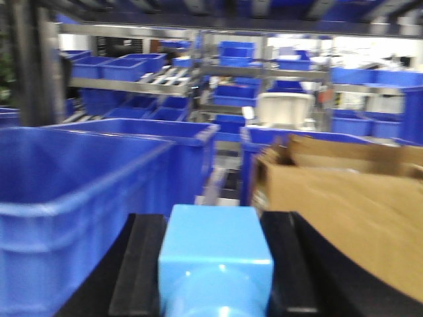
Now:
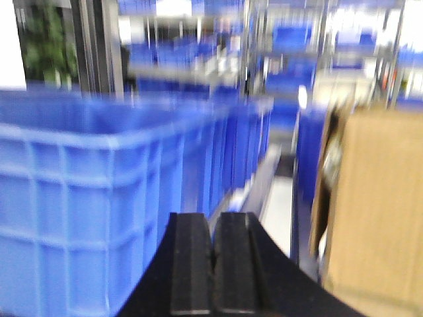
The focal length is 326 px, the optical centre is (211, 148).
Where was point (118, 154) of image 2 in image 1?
[55, 219]
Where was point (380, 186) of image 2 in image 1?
hidden
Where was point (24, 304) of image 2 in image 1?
out of view
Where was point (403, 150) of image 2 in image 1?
[316, 197]
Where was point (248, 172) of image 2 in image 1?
[193, 196]
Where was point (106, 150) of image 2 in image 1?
[42, 216]
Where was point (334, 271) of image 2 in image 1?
hidden
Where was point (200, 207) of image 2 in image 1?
hidden
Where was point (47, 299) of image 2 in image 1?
out of view
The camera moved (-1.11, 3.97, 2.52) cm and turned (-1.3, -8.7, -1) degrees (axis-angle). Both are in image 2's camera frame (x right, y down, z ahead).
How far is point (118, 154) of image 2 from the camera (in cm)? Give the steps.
In image 1: (55, 219)
Lens distortion: small
Without the rotation = (55, 219) rotated by (1.3, 8.7, 1) degrees = (112, 205)
Disparity in y = 205 − 154 = 51 px
Pixels from centre = 205 − 148 = 57 px
Depth = (focal length × move down − pixels from centre × move ahead) / disparity = (326 × 3.97 − 57 × 2.52) / 51 = (1294.22 − 143.64) / 51 = 1150.58 / 51 = 22.6 cm
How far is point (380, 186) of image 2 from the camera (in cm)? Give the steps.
In image 1: hidden, so can't triangulate
Depth ≈ 27.5 cm
